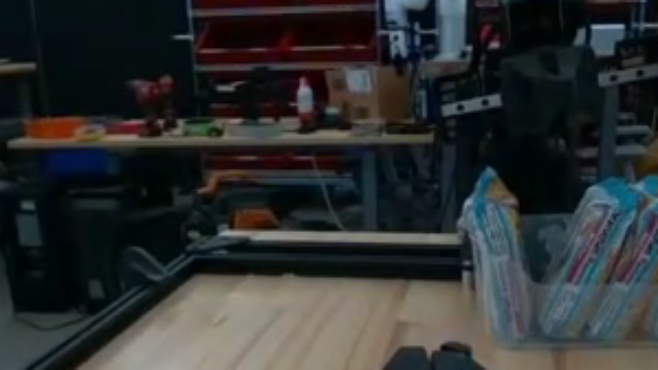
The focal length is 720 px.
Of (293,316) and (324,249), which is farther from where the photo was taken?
(324,249)

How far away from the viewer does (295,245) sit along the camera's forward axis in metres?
0.866

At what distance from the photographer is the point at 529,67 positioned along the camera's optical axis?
0.540 m

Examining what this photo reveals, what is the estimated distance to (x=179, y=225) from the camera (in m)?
2.554

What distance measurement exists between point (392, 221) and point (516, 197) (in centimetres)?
217.9

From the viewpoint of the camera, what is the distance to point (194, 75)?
3825 millimetres

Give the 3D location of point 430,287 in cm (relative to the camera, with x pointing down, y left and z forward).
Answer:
(10.6, -10.6, 72.9)

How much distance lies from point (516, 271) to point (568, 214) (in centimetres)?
7.6

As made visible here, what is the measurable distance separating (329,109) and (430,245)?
230.2 cm

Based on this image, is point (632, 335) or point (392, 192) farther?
point (392, 192)

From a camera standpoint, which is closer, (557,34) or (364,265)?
(557,34)

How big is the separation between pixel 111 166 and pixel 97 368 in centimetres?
260.5

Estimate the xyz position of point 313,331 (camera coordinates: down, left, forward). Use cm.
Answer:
(13.0, 1.3, 62.2)

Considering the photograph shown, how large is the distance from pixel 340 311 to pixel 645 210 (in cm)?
28.4

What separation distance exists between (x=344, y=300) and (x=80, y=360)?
24.7 cm

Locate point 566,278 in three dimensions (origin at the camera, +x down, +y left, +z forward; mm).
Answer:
(77, -196, 571)

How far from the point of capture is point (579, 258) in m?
0.566

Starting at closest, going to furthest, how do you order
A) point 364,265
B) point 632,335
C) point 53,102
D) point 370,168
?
point 632,335 → point 364,265 → point 370,168 → point 53,102

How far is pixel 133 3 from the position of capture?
398.4 centimetres

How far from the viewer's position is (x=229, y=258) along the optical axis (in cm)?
82.6

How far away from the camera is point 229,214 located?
2686mm

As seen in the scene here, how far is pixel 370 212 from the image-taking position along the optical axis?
2.776m

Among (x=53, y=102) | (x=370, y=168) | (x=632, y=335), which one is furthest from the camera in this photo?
(x=53, y=102)
